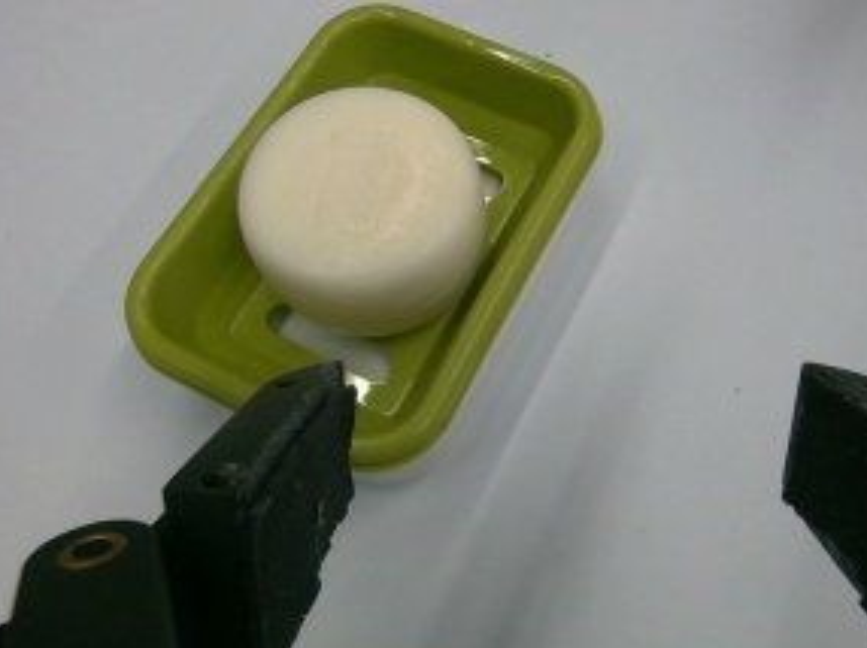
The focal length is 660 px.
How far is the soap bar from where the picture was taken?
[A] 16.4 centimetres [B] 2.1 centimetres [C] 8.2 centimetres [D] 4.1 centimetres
A
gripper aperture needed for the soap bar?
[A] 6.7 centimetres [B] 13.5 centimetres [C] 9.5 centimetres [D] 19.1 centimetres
A
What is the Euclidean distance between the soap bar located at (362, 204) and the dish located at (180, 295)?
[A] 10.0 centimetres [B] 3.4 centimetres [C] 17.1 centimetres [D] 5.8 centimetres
D
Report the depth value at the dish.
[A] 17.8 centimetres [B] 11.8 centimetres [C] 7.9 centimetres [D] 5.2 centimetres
A
